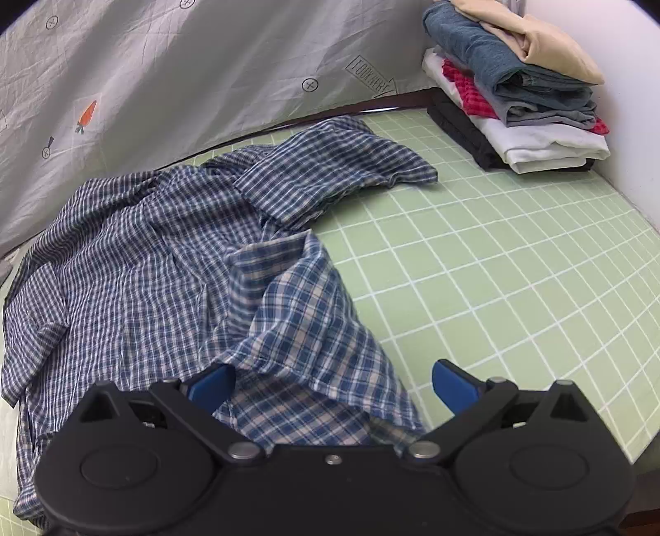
- Give me the range from the camera to the spot at (189, 202). Answer in cm.
- roughly 32.8cm
- 10cm: is the spot at (516, 97) farther than that from the camera? (Y/N)
- Y
- Identify whichever of the spot at (468, 355) and the spot at (371, 38) lies farther from the camera.
- the spot at (371, 38)
- How far away from the viewer does the spot at (368, 47) sit (cm)?
- roughly 41.2cm
- From the camera's point of view, which is nearer: the spot at (379, 324) or the spot at (335, 24)?
- the spot at (379, 324)
- What is the Euclidean distance between the spot at (189, 202) and the spot at (379, 324) (cm)?
- roughly 26.2cm
